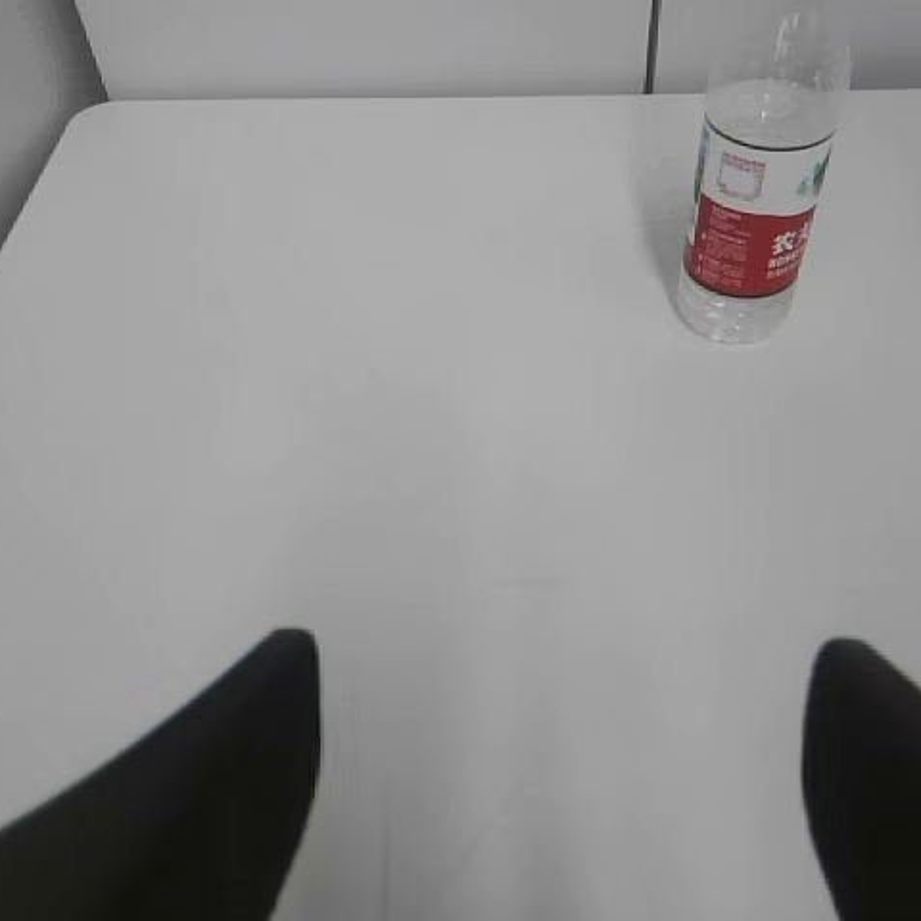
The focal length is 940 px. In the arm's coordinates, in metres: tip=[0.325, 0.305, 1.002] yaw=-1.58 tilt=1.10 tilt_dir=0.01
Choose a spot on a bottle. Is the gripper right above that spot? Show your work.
Bottle: at (760, 202)
Spot straight below the gripper: below the picture
Gap right in the picture ≈ 0.084 m
Gap up in the picture ≈ 0.322 m
Picture right, in the arm's axes = (cos(yaw), sin(yaw)) = (cos(-1.58), sin(-1.58)) = (-0.009, -1.000)
Picture up, in the arm's axes = (-sin(yaw), cos(yaw)) = (1.000, -0.009)
Move = gap right * picture right + gap up * picture up = 0.084 * (-0.009, -1.000) + 0.322 * (1.000, -0.009) = (0.321, -0.087) m
New position = tip + move = (0.325, 0.305) + (0.321, -0.087) = (0.646, 0.218) m
Length of the move = sqrt(0.321^2 + (-0.087)^2) = 0.333 m
Lined up (within 0.02 m)? 0.333 >= 0.02, so no
